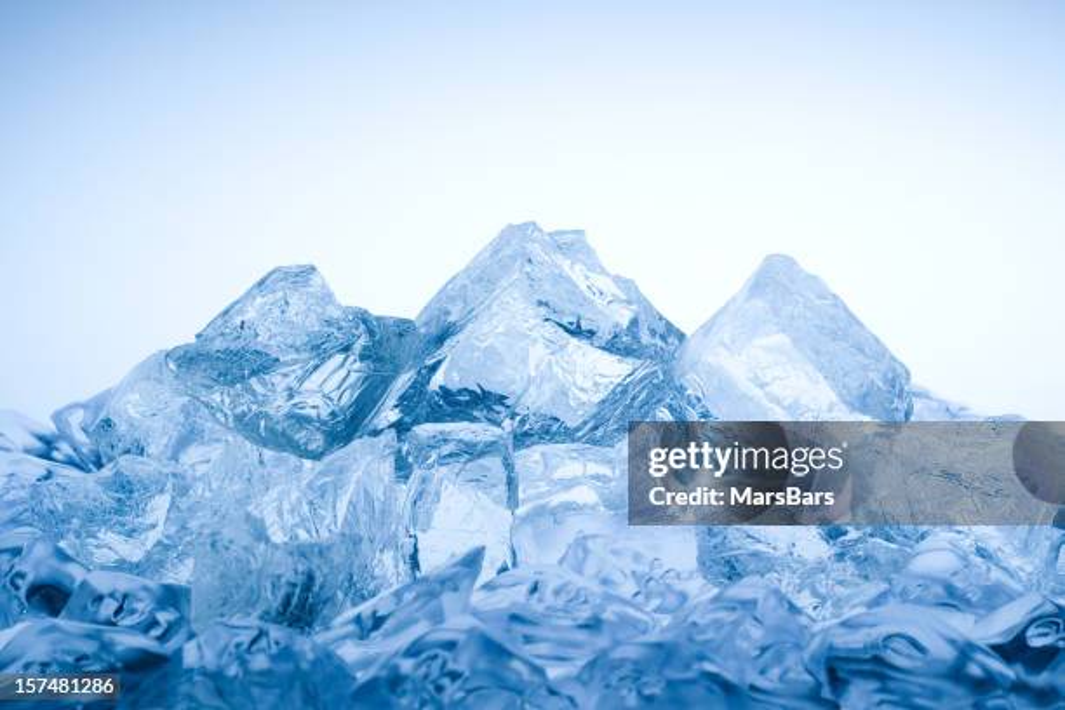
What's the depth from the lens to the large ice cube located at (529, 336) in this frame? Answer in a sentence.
That's 27.6 centimeters.
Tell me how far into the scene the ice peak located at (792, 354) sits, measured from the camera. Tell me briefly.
Roughly 29.1 centimeters.
